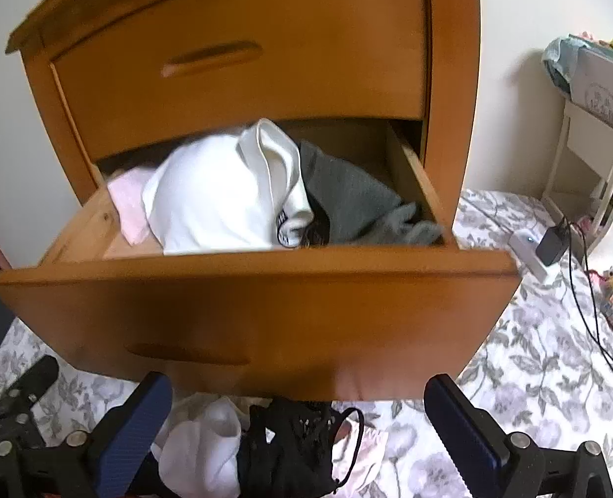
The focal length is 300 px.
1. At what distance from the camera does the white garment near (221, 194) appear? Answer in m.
0.281
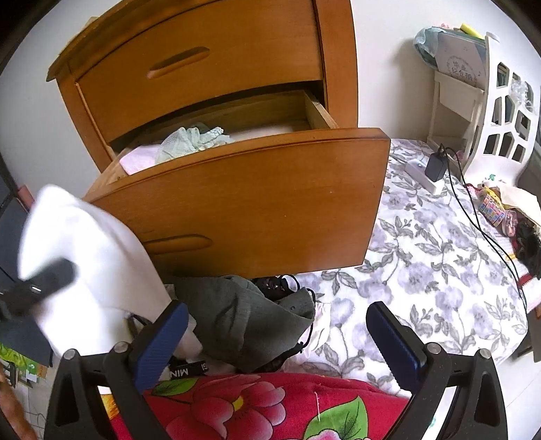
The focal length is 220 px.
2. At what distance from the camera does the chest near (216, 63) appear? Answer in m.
0.226
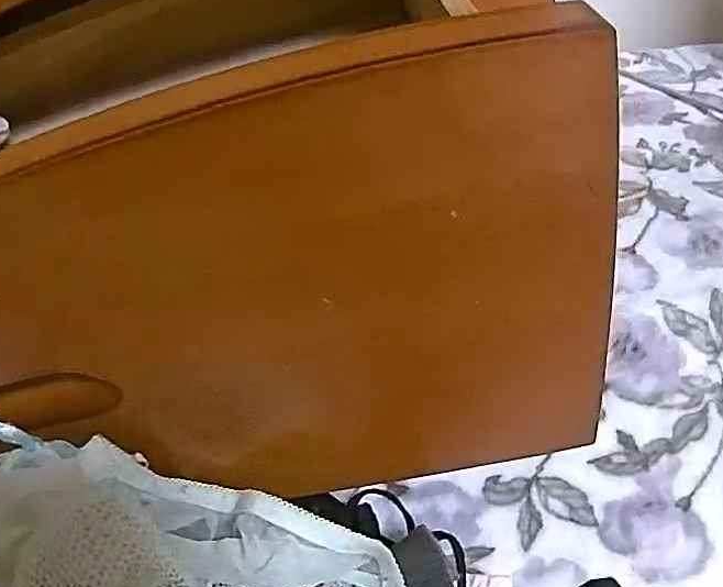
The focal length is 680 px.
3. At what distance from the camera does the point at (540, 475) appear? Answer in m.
0.348
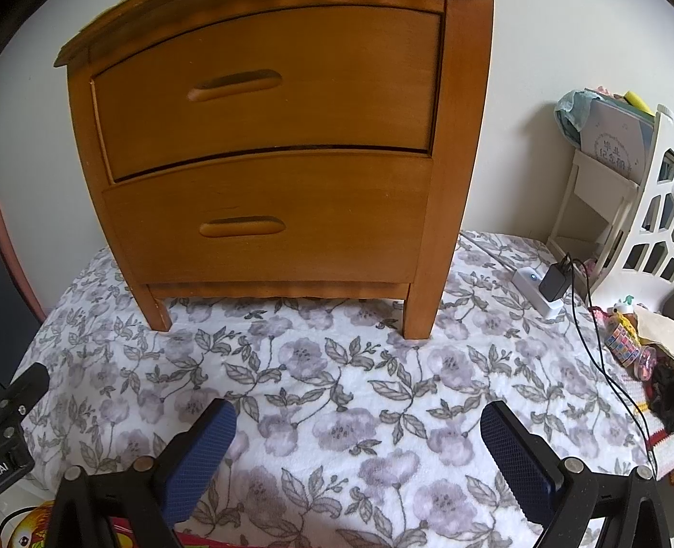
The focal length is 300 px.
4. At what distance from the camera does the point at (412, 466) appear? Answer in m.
0.274
